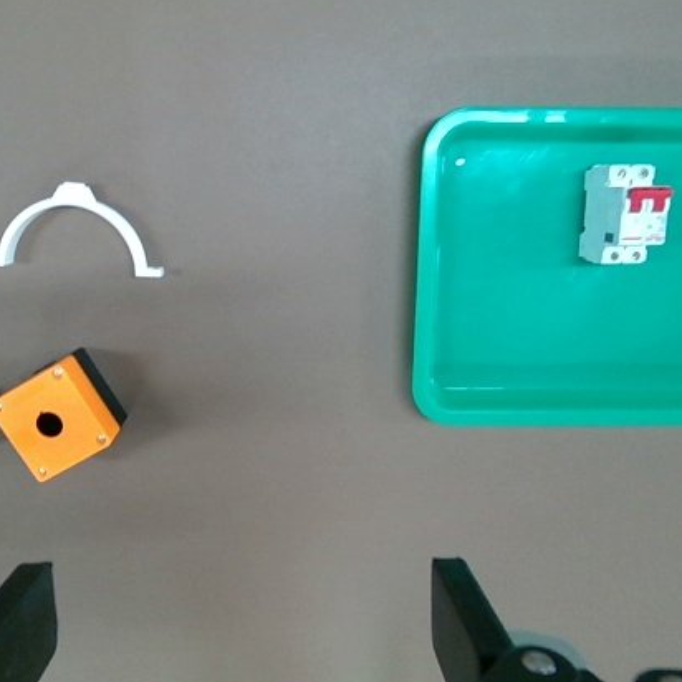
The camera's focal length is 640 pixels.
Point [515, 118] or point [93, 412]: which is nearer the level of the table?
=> Point [515, 118].
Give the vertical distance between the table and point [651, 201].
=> 2.7 inches.
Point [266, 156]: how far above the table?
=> 0.0 inches.
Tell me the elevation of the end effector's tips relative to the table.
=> 15.9 inches.
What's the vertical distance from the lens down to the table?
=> 21.7 inches.
